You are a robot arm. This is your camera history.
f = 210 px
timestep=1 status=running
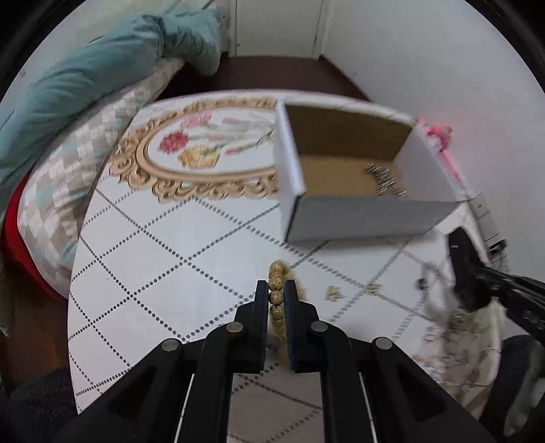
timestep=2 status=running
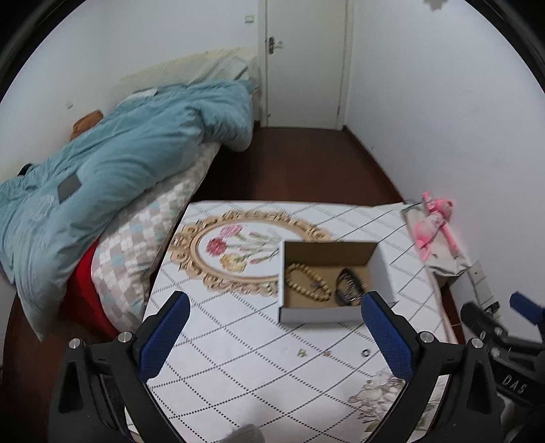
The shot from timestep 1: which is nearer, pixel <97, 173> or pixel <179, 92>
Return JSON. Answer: {"estimate": "pixel <97, 173>"}
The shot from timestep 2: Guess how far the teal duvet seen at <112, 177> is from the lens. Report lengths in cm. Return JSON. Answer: {"estimate_cm": 35.9}
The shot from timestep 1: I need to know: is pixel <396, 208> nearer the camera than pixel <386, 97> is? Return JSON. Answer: {"estimate": true}
